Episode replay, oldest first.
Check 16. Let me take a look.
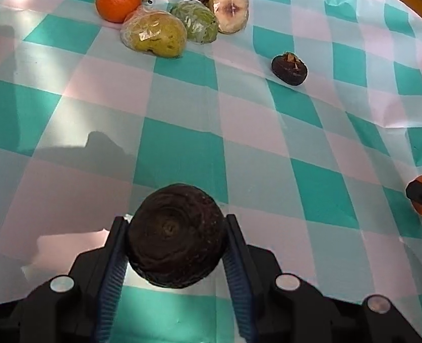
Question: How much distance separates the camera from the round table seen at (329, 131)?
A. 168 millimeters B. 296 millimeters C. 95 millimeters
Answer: B

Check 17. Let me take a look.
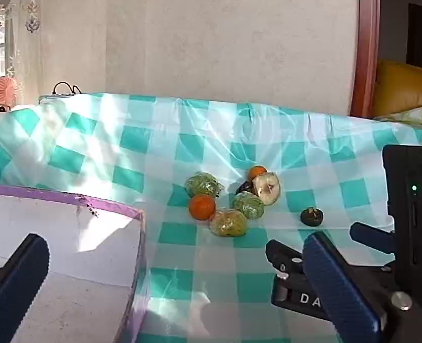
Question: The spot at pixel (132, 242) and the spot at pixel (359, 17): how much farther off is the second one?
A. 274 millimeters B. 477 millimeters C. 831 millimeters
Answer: B

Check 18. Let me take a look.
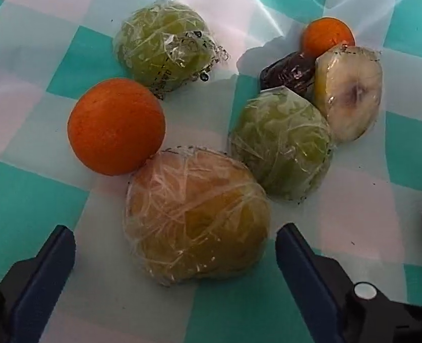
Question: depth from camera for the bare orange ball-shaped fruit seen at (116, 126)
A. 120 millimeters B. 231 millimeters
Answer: A

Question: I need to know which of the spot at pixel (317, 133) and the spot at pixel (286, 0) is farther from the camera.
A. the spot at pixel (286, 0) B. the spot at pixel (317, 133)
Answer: A

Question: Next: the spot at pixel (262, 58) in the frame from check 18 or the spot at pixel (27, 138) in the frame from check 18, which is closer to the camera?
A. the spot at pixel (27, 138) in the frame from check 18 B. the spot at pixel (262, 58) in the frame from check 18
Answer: A

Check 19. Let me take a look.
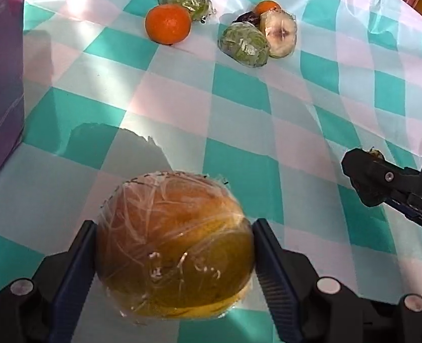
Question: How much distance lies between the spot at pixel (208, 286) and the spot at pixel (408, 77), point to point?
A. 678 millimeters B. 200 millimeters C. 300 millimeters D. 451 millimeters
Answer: D

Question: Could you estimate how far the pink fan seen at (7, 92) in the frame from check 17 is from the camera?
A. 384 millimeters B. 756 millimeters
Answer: B

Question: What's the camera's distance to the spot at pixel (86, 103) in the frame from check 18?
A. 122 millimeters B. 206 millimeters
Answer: A

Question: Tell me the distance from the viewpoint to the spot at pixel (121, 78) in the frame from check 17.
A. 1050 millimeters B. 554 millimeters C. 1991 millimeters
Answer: A

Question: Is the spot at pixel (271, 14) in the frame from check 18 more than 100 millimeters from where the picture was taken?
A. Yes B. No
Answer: A

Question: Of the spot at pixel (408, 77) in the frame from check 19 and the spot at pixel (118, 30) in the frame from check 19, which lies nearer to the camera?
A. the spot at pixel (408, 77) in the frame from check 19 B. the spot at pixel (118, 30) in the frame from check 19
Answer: B

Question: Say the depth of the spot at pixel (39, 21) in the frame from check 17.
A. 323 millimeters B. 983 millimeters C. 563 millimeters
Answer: B

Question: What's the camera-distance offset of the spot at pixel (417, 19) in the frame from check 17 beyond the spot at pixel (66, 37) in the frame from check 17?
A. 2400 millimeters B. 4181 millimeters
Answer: A

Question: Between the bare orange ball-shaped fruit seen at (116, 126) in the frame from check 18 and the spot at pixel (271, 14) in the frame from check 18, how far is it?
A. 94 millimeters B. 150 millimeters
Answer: B

